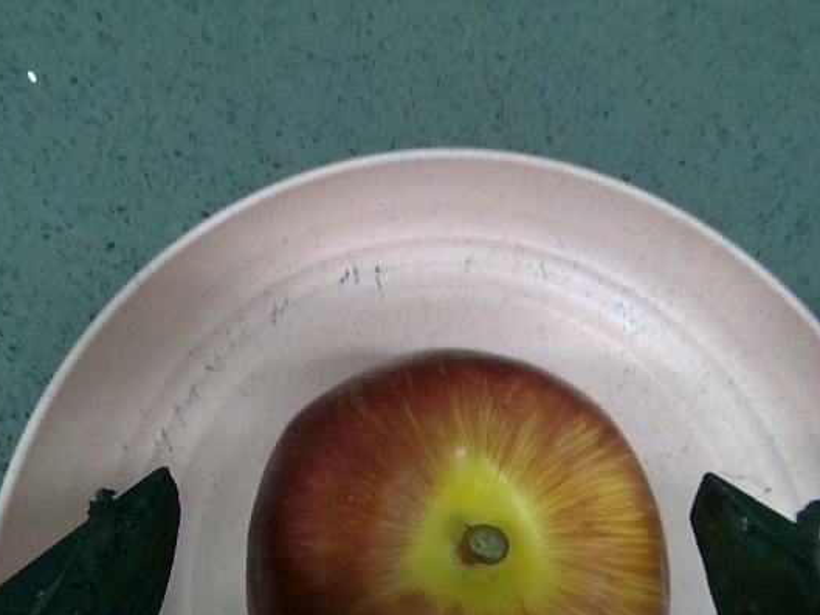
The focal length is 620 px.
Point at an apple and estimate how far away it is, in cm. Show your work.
Position in the image: (459, 566)
Opposite edges: (248, 546), (664, 546)
Apparent size = 664 − 248 = 416 px
Real size ≈ 6.7 cm
Distance = focal length × real size / apparent size = 620 × 6.7 / 416 = 10.0 cm
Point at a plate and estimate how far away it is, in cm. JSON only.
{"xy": [363, 262], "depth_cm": 17.9}
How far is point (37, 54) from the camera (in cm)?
20.5
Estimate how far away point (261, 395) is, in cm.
17.0
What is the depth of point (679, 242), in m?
0.18
